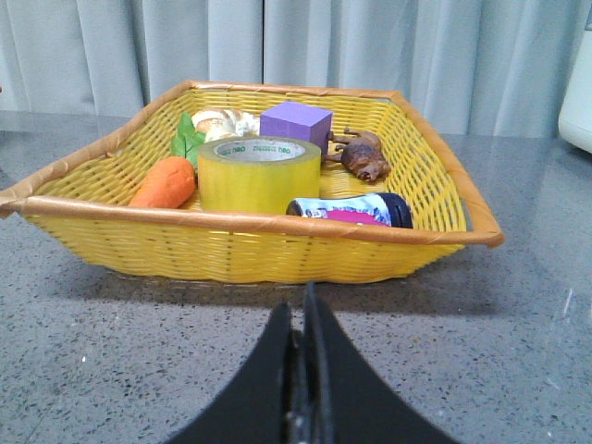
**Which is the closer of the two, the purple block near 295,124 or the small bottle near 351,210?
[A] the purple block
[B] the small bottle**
[B] the small bottle

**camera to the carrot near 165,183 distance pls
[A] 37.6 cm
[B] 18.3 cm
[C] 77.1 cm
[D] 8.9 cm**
[A] 37.6 cm

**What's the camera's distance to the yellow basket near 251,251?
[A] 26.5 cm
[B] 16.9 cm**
[A] 26.5 cm

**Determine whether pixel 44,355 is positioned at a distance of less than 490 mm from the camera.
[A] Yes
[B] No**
[A] Yes

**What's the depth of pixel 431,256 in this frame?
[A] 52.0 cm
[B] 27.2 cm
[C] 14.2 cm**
[B] 27.2 cm

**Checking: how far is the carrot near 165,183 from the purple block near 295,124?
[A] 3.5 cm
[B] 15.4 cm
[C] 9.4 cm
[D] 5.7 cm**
[B] 15.4 cm

